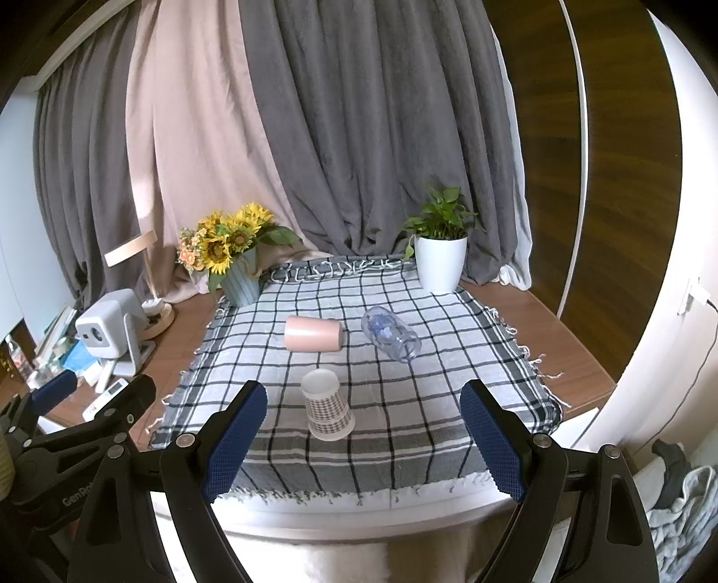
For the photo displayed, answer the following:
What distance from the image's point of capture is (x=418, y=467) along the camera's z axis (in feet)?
1.19

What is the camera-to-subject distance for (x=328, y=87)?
54.5 centimetres

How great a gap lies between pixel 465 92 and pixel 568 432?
81.3cm

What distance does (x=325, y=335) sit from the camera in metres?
0.52

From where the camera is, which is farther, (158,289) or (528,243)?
(158,289)

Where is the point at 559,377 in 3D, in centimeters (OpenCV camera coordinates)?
(37.7, 13.4, 41.9)

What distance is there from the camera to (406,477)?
1.243 ft

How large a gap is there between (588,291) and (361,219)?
2.108 ft

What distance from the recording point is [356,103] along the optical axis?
1.945 feet

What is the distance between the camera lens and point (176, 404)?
429mm

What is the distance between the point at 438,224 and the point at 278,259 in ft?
1.64

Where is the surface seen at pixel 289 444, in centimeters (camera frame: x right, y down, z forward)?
(-11.1, 20.5, 36.8)

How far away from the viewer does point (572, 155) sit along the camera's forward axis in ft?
1.33

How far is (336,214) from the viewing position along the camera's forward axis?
0.77 m

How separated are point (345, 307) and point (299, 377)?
249 millimetres

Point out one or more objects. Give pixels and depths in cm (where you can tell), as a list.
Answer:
- white plant pot [440,260]: 65.6 cm
- pink cup [313,334]: 52.1 cm
- clear glass jar [391,334]
- sunflower pot [234,255]: 59.4 cm

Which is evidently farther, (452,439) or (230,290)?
(230,290)

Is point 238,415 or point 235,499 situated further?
point 235,499
